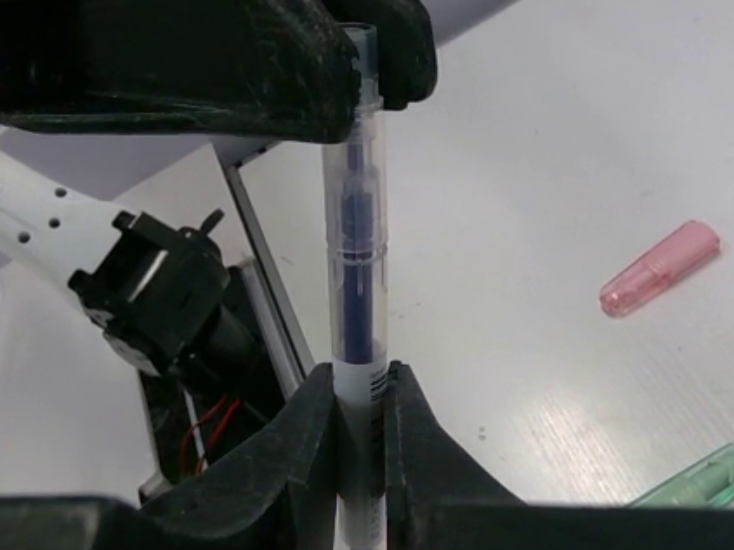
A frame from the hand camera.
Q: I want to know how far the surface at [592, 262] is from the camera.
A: 465 mm.
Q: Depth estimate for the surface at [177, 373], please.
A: 476 mm.
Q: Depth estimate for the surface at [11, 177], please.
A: 420 mm.
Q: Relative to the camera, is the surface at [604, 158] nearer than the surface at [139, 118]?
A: No.
